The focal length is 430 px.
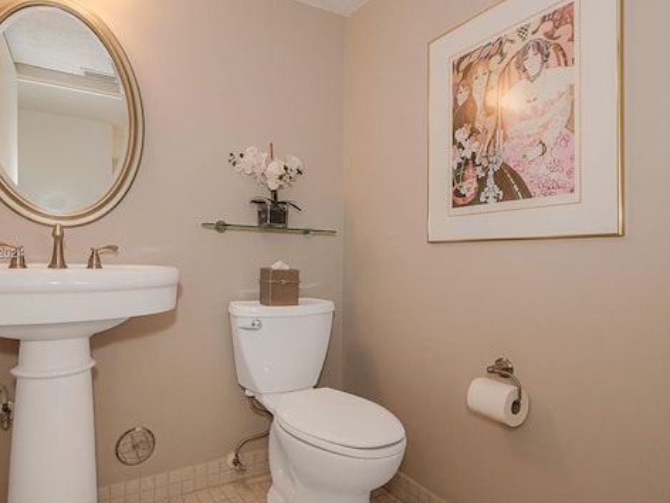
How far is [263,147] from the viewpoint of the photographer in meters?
1.87

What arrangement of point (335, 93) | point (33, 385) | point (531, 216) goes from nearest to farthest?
point (33, 385), point (531, 216), point (335, 93)

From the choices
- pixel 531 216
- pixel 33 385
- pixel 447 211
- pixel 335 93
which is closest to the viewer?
pixel 33 385

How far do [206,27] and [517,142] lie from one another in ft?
4.18

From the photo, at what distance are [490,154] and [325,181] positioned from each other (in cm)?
80

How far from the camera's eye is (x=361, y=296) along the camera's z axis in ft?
6.53

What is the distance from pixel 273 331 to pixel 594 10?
1.38m

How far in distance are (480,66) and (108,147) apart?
4.38 ft

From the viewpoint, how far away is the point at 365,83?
2.00 metres

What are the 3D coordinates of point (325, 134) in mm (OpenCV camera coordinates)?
(-50, -552, 2056)

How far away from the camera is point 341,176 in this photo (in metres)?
2.11

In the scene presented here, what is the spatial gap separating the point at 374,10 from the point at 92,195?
1435mm

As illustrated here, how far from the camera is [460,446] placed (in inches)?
61.5

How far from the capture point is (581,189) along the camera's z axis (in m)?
1.24

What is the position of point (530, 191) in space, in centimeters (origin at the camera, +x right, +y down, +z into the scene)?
(58, -18, 137)

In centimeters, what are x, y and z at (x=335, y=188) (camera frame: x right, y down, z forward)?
(0, -30, 209)

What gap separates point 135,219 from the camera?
157 centimetres

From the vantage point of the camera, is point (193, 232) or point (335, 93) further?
point (335, 93)

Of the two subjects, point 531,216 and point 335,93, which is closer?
point 531,216

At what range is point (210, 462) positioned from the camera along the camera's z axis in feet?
5.76

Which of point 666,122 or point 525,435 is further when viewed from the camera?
point 525,435

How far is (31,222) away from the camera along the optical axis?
1.39 m

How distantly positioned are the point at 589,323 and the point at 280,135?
135 centimetres
